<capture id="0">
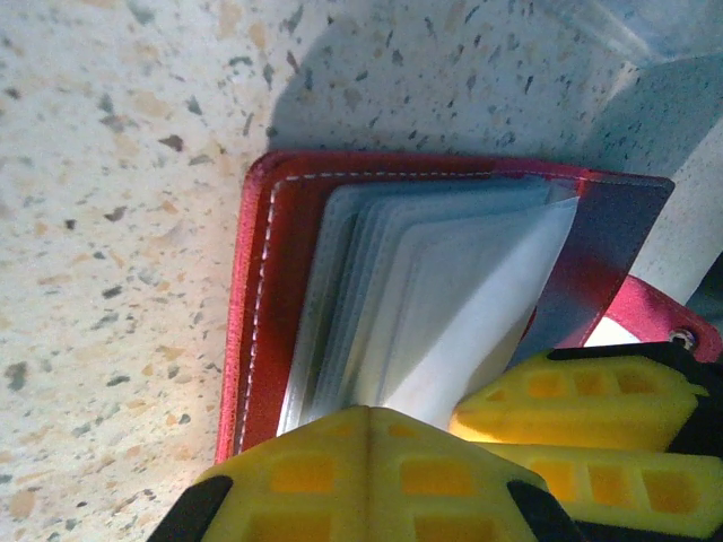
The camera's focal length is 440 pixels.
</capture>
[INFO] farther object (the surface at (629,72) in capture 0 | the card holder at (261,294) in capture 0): the surface at (629,72) in capture 0
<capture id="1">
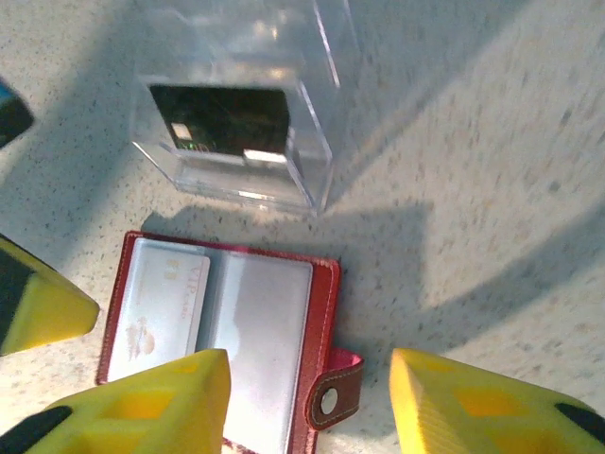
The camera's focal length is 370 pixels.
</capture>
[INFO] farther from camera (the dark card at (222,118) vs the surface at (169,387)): the dark card at (222,118)
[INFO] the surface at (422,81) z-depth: 18.6 cm
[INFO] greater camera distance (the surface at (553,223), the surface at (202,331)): the surface at (202,331)
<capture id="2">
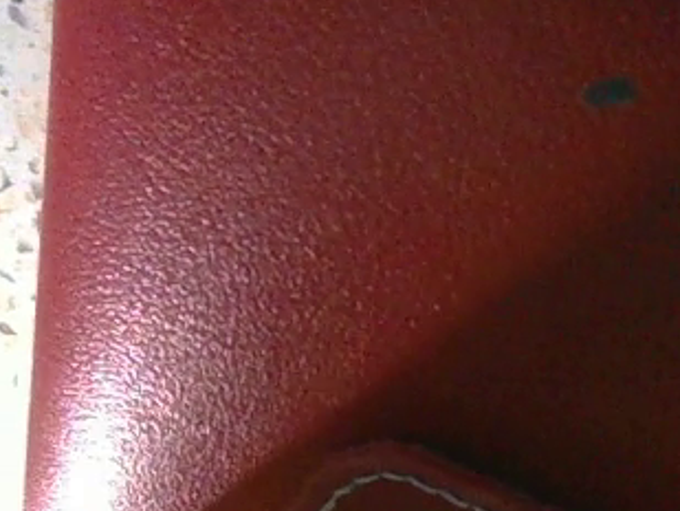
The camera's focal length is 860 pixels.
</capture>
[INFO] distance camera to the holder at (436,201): 6.5 cm
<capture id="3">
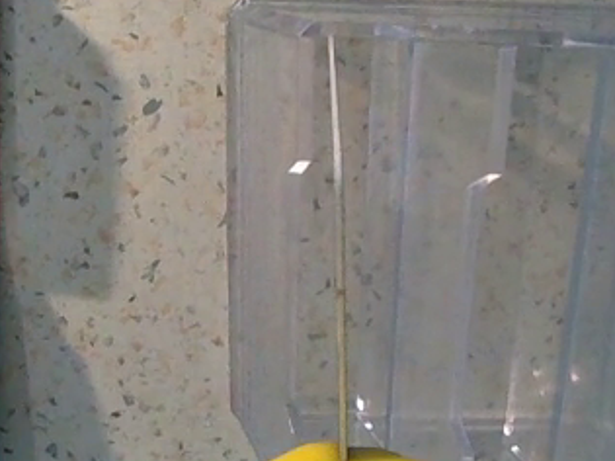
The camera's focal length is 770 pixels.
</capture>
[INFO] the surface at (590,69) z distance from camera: 16.9 cm
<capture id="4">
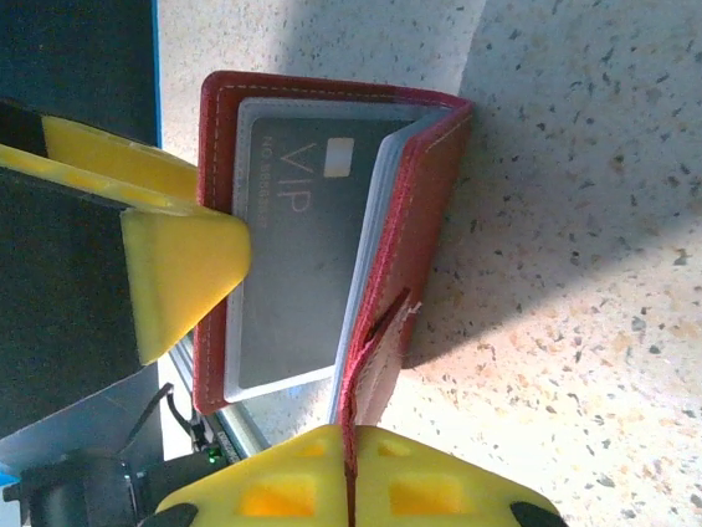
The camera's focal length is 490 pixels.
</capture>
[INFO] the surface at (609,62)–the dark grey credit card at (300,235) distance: 8.5 cm
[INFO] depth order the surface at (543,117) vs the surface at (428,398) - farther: the surface at (428,398)
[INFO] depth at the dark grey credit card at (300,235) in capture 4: 13.5 cm
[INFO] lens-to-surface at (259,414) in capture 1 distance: 18.8 cm
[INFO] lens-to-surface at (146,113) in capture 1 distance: 26.5 cm
